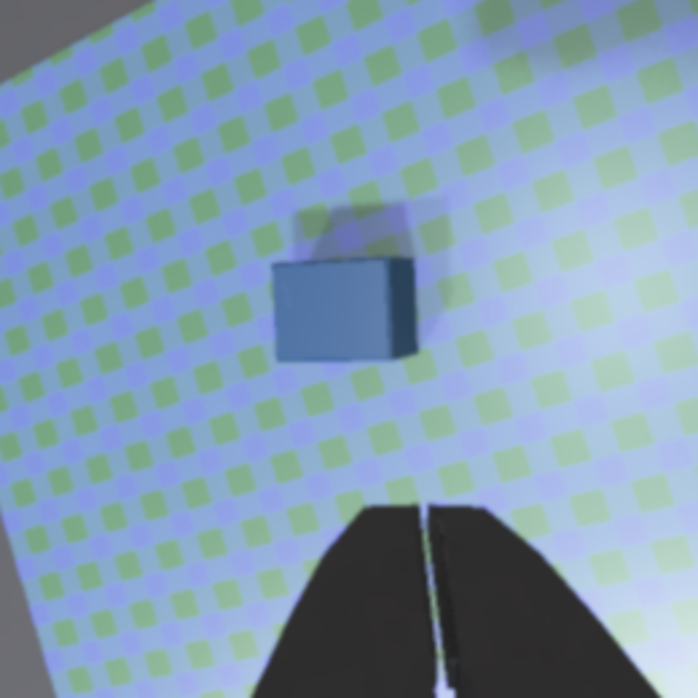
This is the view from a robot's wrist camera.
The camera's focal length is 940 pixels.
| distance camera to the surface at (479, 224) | 25.8cm. |
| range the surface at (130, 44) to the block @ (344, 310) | 11.7cm. |
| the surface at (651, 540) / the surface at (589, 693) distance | 16.7cm. |
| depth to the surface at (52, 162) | 30.8cm. |
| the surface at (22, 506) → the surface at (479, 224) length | 18.4cm. |
